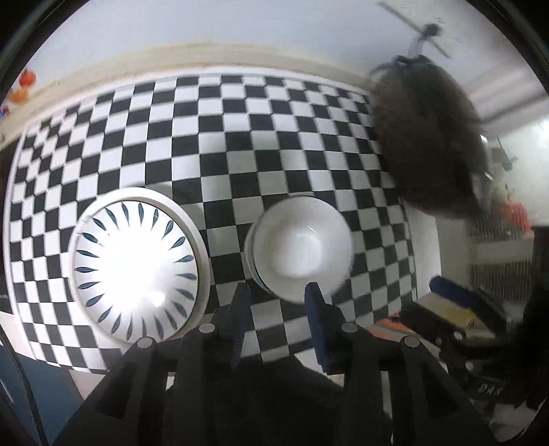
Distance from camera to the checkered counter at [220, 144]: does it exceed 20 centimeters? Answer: Yes
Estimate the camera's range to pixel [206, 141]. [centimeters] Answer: 29.2
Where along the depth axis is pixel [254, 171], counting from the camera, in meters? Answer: 0.311
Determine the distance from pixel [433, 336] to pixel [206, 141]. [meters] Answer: 0.355
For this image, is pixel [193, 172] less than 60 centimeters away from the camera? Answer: Yes
